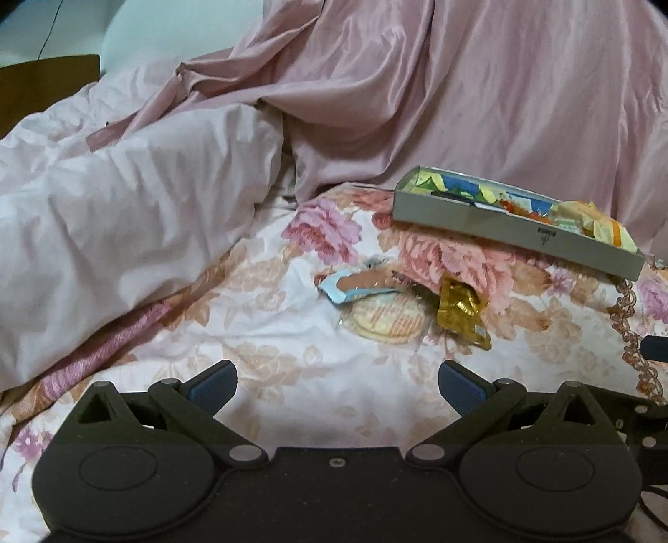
- If you measured from the camera, would the grey tray at 514,228 or the draped pink sheet at 459,84 be closer?
(A) the draped pink sheet (B) the grey tray
- B
- Measure how much further back the round cracker pack at 386,320 is relative to the rumpled pale pink duvet at 125,209.
(A) 2.7 inches (B) 4.5 inches
- A
- Could you work out the distance between the grey tray at 514,228 and the rumpled pale pink duvet at 125,209?
(A) 14.7 inches (B) 29.6 inches (C) 59.5 inches (D) 7.3 inches
- A
- How much distance separates the camera from the gold wrapper at 461,311?
(A) 18.5 inches (B) 11.1 inches (C) 30.9 inches
- B
- what depth is the light-blue packet at 359,286 at
(A) 11.6 inches (B) 8.3 inches
- A
